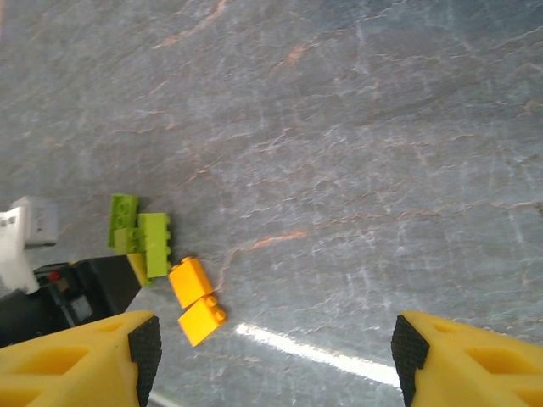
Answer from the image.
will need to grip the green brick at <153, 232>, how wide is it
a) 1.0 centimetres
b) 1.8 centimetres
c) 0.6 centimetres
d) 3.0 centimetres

d

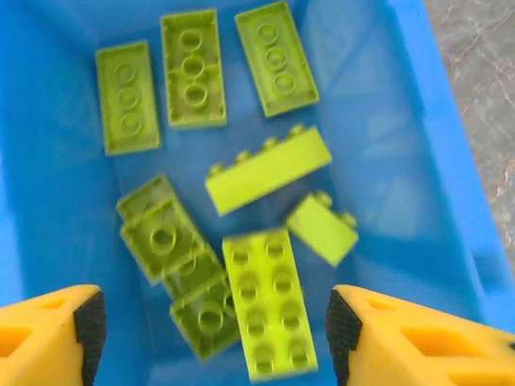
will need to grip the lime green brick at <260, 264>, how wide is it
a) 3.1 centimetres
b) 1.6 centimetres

a

